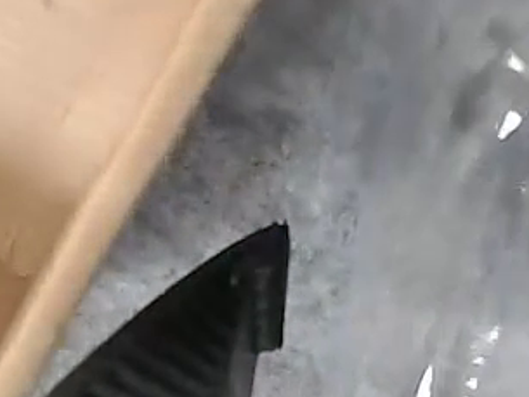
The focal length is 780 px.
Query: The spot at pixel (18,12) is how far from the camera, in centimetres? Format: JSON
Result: {"value_cm": 13.7}
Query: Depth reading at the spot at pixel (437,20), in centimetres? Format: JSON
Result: {"value_cm": 12.9}
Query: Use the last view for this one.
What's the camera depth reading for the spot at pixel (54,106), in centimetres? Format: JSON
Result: {"value_cm": 14.2}
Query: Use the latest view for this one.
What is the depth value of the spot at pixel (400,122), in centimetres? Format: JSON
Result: {"value_cm": 13.7}
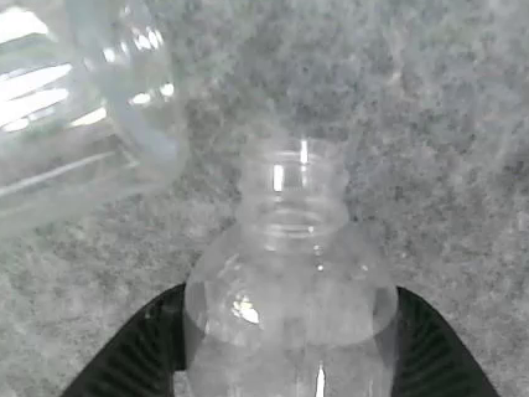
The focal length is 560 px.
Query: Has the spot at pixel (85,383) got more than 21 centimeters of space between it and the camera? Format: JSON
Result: {"value": false}
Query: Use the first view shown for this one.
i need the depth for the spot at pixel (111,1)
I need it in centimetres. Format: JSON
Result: {"value_cm": 13.4}
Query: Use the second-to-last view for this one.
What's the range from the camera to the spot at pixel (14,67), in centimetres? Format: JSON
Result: {"value_cm": 14.0}
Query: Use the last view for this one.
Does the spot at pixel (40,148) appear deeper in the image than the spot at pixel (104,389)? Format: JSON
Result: {"value": true}
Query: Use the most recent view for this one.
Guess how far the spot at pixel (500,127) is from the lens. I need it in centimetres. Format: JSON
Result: {"value_cm": 11.4}
